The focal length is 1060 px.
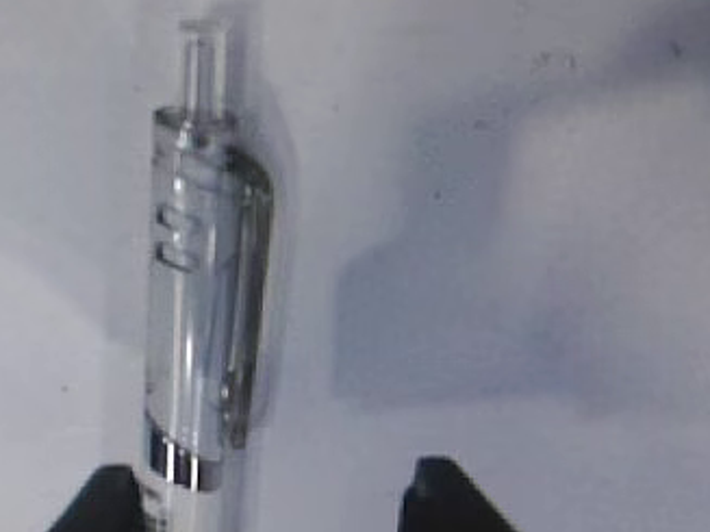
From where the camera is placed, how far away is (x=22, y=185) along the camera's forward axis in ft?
0.47

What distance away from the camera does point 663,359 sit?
0.15 m

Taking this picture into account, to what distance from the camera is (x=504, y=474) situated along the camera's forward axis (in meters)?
0.16

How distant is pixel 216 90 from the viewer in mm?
136

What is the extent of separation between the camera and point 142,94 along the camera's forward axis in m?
0.14

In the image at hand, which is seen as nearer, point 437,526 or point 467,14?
point 437,526

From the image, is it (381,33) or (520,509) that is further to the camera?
(520,509)

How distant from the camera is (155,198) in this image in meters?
0.14

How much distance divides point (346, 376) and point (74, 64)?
0.06 meters

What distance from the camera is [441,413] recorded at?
154 mm

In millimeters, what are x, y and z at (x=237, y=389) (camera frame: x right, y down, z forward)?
(-16, 17, 147)

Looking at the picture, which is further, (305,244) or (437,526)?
(305,244)

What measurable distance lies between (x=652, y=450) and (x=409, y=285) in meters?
0.04

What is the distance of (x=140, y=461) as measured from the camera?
5.93 inches

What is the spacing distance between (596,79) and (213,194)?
0.166ft

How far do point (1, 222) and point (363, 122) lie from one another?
0.05 meters

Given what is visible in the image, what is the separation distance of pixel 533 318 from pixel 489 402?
0.01 metres

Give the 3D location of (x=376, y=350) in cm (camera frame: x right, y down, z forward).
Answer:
(0.3, 1.2, 15.1)

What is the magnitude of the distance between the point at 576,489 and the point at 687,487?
1.5cm

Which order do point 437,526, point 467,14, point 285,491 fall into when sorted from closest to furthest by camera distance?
point 437,526
point 467,14
point 285,491

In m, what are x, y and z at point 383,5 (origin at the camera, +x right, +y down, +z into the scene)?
(0.003, -0.033, 0.135)

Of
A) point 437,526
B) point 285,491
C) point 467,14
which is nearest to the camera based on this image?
point 437,526

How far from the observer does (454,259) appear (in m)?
0.15
